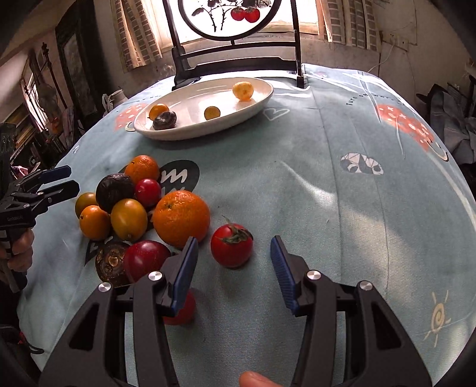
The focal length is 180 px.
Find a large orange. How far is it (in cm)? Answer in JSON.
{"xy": [181, 215], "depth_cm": 12.5}
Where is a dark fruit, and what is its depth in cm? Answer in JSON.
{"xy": [116, 187], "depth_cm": 14.2}
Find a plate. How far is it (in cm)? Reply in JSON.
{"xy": [189, 101], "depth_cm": 35.7}
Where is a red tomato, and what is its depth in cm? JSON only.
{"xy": [186, 313], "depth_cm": 9.4}
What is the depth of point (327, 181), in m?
0.16
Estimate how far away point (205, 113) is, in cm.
25.2
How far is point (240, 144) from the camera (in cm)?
22.1
